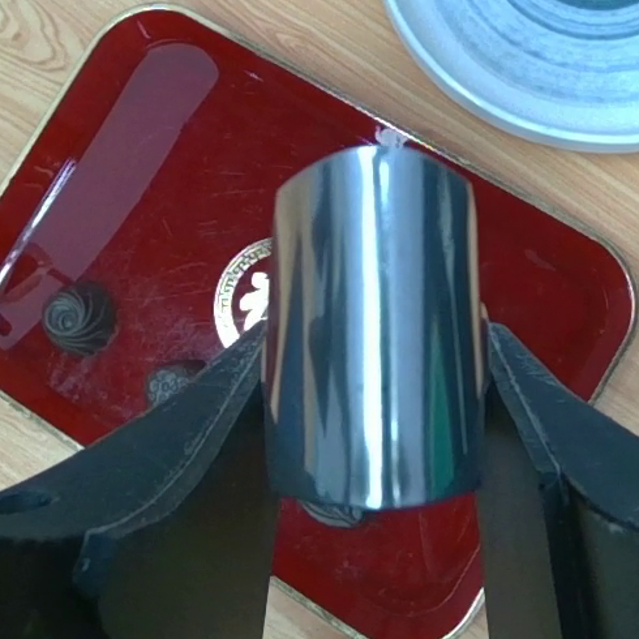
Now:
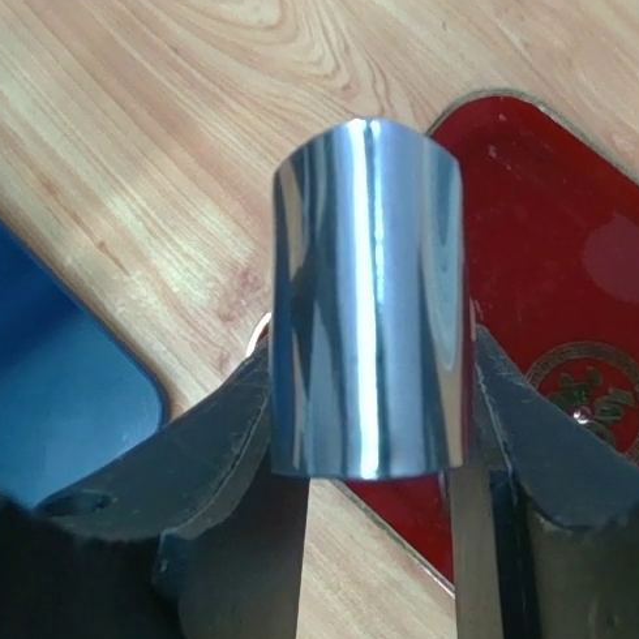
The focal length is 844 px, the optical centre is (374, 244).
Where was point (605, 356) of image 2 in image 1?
hidden
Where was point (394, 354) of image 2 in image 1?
moved
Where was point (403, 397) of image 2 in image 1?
moved
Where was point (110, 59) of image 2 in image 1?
out of view
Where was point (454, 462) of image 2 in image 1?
on the gripper
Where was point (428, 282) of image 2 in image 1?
moved
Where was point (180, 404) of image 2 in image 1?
out of view
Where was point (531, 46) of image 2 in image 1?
out of view
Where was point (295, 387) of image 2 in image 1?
on the gripper
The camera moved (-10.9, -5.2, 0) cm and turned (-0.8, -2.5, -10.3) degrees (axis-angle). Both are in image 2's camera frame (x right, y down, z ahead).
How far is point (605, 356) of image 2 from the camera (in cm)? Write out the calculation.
Match in image 1: hidden, so can't triangulate
Estimated depth: about 33.7 cm
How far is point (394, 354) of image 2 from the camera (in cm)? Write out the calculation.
Match in image 1: it moved, so can't triangulate
Estimated depth: about 10.7 cm
